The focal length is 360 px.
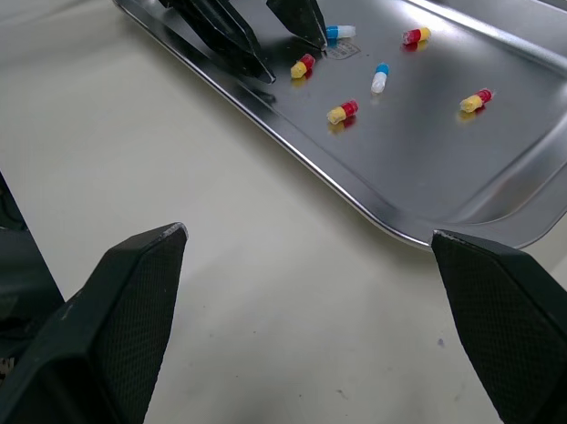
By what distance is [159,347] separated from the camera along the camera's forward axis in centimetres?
7.8

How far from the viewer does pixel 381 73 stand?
0.206 meters

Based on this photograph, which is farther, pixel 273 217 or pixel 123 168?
pixel 123 168

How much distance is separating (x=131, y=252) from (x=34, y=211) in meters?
0.133

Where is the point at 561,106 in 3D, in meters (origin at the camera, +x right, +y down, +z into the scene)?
(0.155, -0.059, 0.196)

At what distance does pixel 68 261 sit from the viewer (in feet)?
0.512

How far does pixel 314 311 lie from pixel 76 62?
9.07 inches

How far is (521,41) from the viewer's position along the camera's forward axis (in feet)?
0.745

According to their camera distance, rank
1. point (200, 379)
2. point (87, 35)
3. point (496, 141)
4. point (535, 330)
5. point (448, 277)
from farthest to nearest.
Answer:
point (87, 35)
point (496, 141)
point (200, 379)
point (448, 277)
point (535, 330)

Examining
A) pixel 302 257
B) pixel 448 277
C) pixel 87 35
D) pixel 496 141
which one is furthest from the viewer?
pixel 87 35

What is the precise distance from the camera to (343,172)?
0.480 ft

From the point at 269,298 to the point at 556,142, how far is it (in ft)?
0.542

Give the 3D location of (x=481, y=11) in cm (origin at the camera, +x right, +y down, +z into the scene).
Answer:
(13.5, -13.7, 23.9)

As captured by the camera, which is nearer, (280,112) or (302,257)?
(302,257)

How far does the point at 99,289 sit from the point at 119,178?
0.430 feet

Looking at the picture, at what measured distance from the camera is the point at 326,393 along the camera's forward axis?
0.402 feet

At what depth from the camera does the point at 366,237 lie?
6.12 inches

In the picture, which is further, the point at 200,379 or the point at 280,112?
the point at 280,112

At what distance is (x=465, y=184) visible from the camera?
16.9 cm

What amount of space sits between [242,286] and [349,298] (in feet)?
0.143

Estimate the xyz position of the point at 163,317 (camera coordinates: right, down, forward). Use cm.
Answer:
(-2.8, 2.4, 8.1)

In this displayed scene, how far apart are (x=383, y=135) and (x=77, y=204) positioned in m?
0.159

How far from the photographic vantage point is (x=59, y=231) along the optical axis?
0.540 ft
